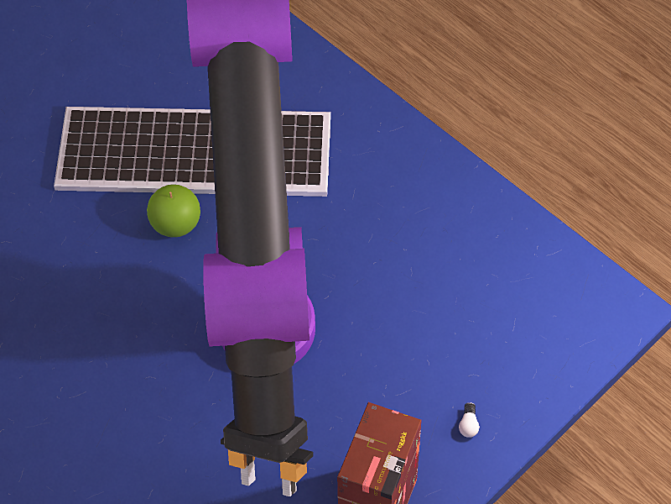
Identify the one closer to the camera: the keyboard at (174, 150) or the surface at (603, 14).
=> The keyboard at (174, 150)
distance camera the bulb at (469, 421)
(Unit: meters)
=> 1.90 m
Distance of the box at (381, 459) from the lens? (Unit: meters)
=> 1.72 m
